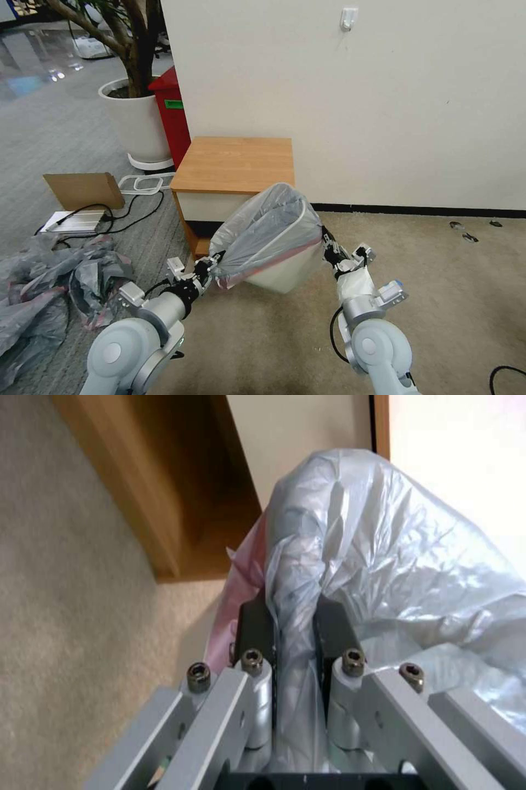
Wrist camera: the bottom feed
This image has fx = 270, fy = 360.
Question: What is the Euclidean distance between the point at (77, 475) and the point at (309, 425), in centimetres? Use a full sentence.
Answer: The Euclidean distance from the point at (77, 475) to the point at (309, 425) measures 35.3 cm.

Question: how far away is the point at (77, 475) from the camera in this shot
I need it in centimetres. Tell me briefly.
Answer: The point at (77, 475) sits 40.5 cm from the camera.

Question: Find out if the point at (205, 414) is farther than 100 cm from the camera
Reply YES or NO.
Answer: NO

